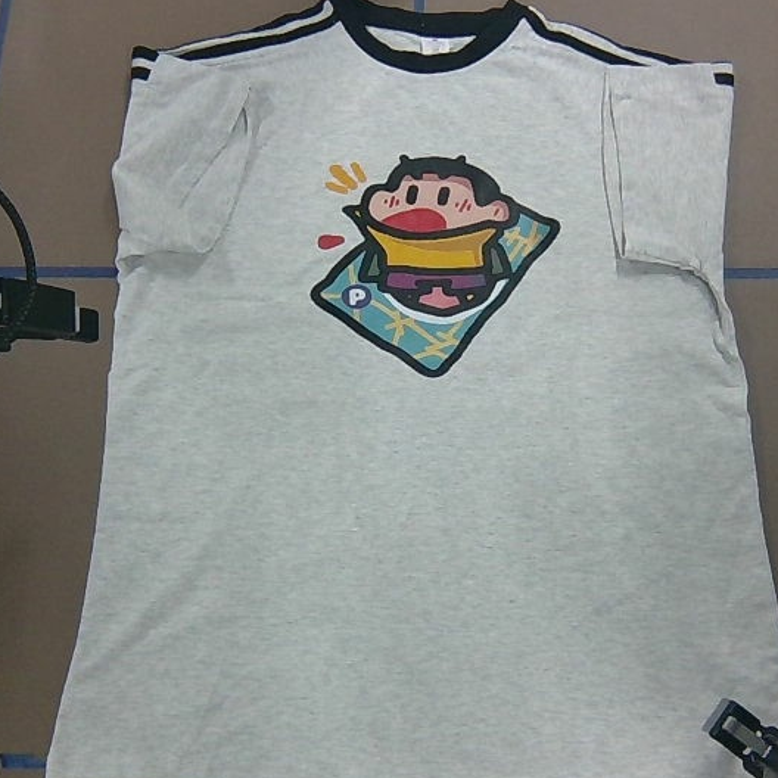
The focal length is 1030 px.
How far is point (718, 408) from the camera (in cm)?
85.3
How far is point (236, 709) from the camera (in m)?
0.765
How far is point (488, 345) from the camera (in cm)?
86.9
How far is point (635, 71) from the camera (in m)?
0.970
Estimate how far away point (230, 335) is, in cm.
87.4
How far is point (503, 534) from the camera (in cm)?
81.6
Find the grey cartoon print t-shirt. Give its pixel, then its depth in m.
(422, 456), 0.837 m
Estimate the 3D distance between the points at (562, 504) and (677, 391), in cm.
13.5
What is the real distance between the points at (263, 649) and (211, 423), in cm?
18.9
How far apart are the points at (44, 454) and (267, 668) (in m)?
0.253
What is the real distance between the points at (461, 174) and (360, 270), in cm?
13.2
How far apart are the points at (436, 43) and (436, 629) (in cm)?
54.9
